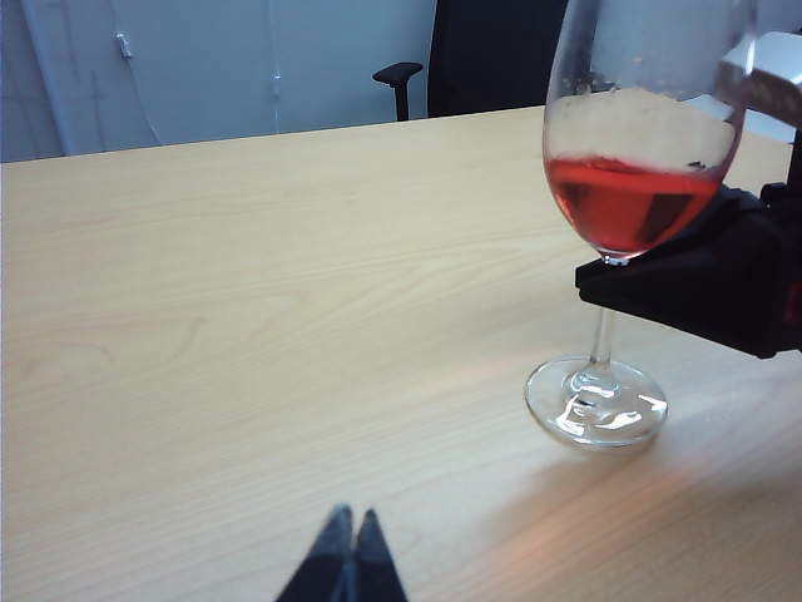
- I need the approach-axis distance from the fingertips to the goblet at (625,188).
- Roughly 15.5 cm.
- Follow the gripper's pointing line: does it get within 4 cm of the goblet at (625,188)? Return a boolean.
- False
